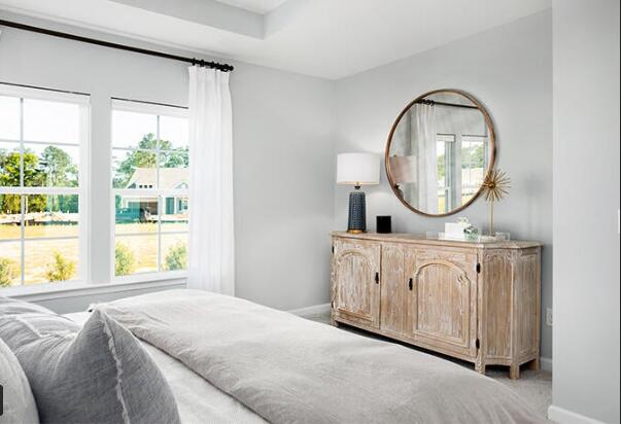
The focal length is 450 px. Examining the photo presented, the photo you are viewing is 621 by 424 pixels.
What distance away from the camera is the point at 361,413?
1.06 m

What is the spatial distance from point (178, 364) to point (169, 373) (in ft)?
0.26

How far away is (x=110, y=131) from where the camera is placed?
328 centimetres

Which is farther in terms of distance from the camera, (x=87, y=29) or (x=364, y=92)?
(x=364, y=92)

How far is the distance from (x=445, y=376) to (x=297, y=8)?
2649 mm

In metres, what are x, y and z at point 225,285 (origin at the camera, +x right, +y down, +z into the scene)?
(-0.71, 0.61, 3.71)

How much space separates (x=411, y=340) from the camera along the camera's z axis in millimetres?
3207

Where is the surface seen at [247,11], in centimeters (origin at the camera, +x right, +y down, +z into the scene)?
(-47, -150, 335)

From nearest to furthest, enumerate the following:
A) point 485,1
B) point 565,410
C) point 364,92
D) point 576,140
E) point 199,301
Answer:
1. point 576,140
2. point 565,410
3. point 199,301
4. point 485,1
5. point 364,92

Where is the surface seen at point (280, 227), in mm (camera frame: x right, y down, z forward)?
(-285, 152, 4270)

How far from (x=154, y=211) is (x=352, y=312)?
5.98 feet

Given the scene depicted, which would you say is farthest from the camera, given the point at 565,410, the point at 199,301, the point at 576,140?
the point at 199,301

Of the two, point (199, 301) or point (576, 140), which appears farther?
point (199, 301)

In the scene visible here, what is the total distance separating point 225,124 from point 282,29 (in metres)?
0.92

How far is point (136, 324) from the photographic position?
185cm

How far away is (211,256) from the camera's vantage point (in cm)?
364

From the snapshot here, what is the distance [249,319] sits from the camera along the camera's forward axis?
1.83m

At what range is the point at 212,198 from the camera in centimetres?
365

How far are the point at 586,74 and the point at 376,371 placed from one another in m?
1.06

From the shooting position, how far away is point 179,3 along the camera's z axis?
9.96 ft

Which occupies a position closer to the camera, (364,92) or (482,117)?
(482,117)

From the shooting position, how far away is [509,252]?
9.09 ft

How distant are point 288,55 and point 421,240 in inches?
75.9
